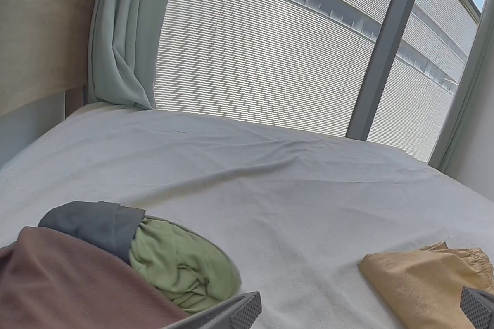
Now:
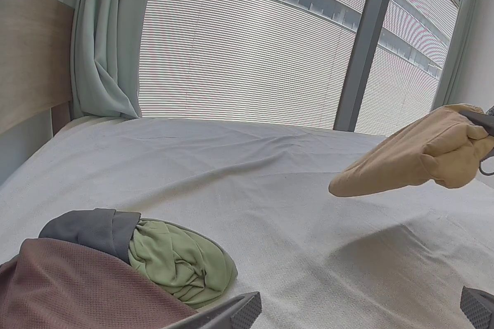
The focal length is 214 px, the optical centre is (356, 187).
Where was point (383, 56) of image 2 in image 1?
[400, 68]
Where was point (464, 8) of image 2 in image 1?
[484, 25]
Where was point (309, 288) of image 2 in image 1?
[315, 304]
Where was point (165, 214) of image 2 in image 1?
[171, 212]
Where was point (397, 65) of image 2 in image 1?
[413, 77]
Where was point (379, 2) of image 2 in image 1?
[400, 14]
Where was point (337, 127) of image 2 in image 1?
[350, 135]
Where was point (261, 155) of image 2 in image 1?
[272, 159]
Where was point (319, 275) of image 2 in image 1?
[325, 291]
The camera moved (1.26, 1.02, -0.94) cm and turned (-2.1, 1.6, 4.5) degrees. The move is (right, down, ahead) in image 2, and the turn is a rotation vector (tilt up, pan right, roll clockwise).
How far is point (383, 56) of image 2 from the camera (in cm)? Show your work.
Same point in image 1: (400, 68)
Lens distortion: too large to triangulate
Estimated depth ≈ 144.3 cm
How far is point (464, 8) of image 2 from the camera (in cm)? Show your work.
Same point in image 1: (484, 25)
Lens distortion: too large to triangulate
Estimated depth ≈ 157.2 cm
